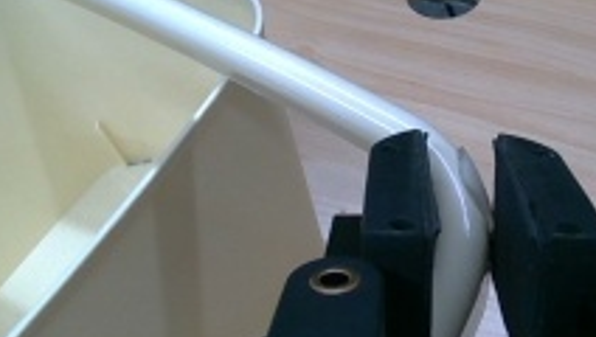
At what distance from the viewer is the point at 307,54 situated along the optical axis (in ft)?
1.27

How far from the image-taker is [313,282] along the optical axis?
7.1 centimetres

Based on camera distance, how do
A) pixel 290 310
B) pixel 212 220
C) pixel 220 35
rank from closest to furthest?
pixel 290 310 → pixel 220 35 → pixel 212 220

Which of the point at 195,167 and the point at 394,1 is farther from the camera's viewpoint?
the point at 394,1

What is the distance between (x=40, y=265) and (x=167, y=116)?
0.316 feet

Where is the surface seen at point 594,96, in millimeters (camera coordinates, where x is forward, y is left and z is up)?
(317, -165, 40)

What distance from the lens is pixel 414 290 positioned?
74 mm

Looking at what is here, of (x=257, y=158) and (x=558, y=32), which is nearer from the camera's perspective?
(x=257, y=158)

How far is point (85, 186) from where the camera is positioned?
34.6cm

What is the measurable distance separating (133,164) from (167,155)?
19.9 centimetres

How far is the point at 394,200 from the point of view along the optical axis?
3.14 inches

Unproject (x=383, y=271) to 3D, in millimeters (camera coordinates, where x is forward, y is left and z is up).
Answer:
(74, -11, -12)

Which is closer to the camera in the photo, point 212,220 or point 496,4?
point 212,220

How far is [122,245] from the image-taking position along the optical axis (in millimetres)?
160

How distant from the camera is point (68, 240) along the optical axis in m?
0.33

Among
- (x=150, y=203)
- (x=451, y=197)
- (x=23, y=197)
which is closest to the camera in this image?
(x=451, y=197)

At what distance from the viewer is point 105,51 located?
11.20 inches

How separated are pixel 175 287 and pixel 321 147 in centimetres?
16.8

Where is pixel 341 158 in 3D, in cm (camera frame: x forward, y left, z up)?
(33.3, -2.5, 0.5)

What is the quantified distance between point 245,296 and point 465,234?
5.72 inches

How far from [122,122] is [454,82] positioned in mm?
180

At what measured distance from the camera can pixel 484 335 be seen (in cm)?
25.8

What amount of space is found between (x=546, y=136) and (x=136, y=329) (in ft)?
0.75
